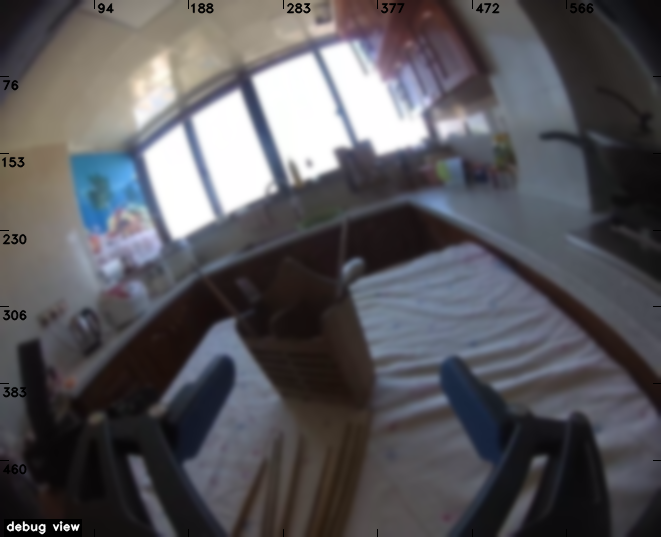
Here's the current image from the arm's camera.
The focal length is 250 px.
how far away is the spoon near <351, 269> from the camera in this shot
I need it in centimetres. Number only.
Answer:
27.5
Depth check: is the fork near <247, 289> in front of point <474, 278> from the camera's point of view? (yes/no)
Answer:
yes
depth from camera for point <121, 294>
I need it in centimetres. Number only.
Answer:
96.3
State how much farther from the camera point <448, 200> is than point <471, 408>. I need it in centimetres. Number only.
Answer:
83.0
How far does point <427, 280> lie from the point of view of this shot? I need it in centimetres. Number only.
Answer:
51.1
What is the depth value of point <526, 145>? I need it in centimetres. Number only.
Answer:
54.1
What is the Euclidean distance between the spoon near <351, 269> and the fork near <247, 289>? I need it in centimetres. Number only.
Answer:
15.9
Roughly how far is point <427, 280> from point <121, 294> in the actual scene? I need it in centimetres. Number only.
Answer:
137.1
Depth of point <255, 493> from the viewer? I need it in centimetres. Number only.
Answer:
19.9
